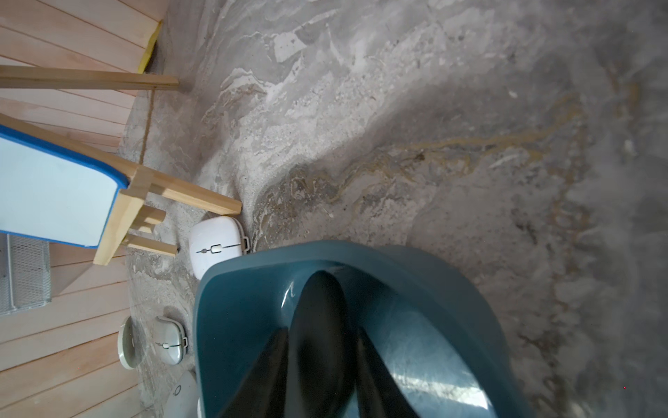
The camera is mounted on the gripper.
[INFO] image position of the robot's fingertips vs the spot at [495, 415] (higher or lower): higher
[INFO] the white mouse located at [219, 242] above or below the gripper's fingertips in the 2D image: above
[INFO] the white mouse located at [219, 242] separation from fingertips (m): 0.155
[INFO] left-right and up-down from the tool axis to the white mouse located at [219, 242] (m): left 0.095 / down 0.038
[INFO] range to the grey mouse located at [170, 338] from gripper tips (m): 0.356
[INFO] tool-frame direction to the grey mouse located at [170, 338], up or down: down
